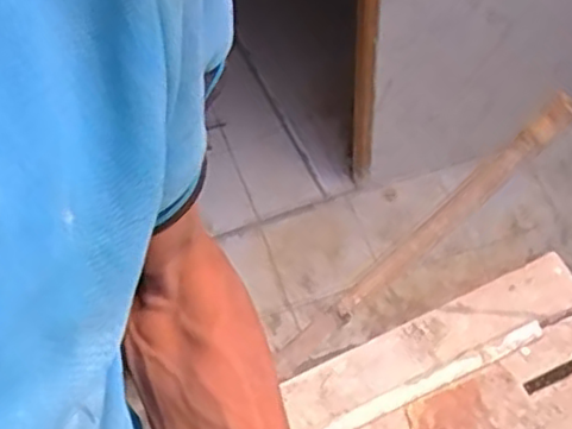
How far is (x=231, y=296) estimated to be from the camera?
0.419m

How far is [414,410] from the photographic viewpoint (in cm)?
141.5

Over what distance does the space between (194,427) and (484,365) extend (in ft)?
3.765

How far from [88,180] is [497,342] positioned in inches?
52.36

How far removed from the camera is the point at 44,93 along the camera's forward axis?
22.9cm

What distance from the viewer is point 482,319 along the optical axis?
1.498 m

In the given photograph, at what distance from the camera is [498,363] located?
1464 mm

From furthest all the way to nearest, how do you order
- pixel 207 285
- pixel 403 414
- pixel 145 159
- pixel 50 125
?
pixel 403 414 > pixel 207 285 > pixel 145 159 > pixel 50 125

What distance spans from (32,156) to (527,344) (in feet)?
4.536

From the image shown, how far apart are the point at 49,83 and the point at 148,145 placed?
39 millimetres

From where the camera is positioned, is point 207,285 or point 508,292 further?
point 508,292

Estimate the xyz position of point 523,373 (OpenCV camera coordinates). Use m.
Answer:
(0.434, 0.291, 1.476)

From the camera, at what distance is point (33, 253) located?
0.236 m

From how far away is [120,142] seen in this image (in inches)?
10.00

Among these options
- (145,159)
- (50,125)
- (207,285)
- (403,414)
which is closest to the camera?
(50,125)

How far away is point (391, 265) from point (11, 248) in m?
1.125

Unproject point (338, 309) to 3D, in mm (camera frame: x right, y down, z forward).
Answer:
(90, 163, 1385)

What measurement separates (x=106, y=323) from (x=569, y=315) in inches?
53.82

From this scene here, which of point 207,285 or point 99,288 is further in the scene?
point 207,285

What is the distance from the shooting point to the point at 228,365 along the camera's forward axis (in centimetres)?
40.5

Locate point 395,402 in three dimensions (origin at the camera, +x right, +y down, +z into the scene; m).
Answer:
(0.194, 0.334, 1.432)

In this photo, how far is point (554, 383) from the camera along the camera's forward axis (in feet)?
4.737

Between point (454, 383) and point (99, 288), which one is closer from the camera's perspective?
point (99, 288)
